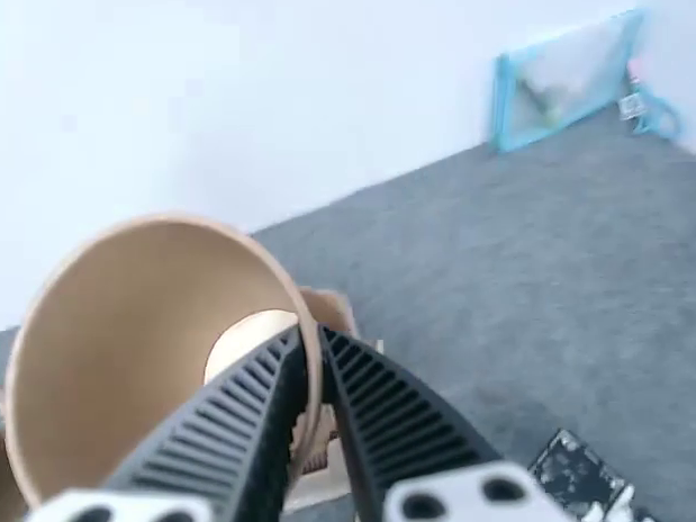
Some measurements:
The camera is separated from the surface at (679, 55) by 61.9 cm.
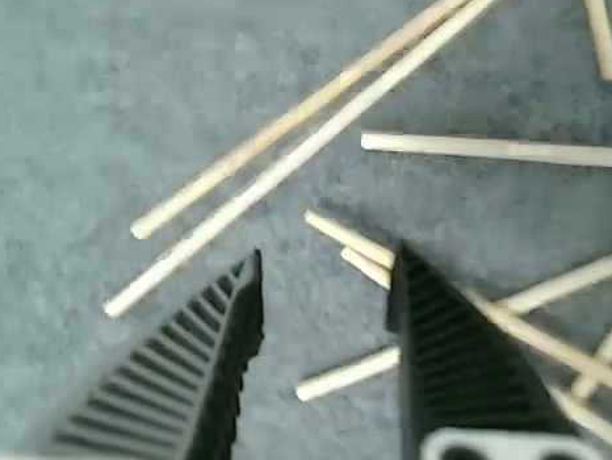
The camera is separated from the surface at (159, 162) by 23.0 cm.
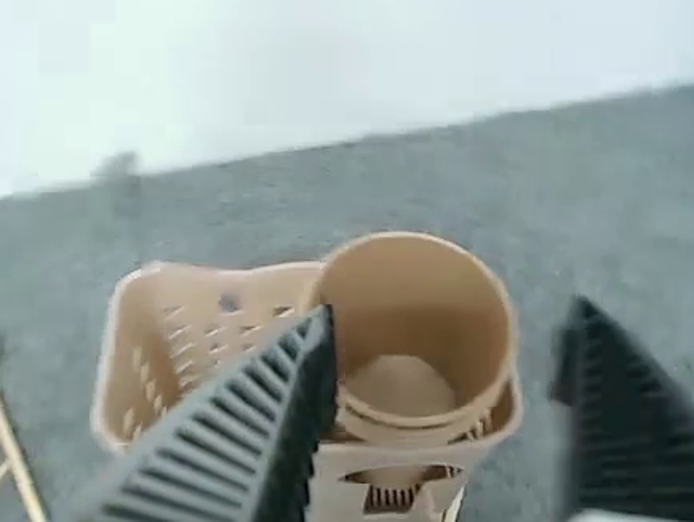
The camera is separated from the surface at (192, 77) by 50.2 cm.
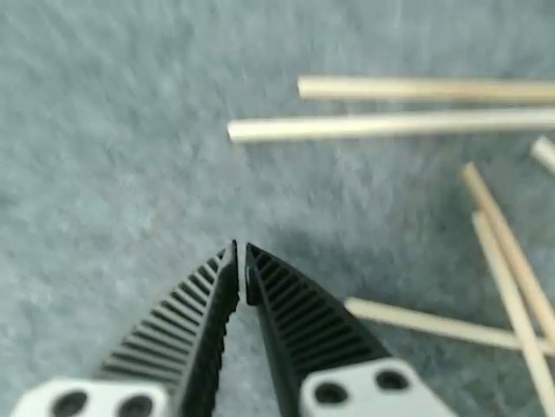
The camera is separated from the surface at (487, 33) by 15.7 cm.
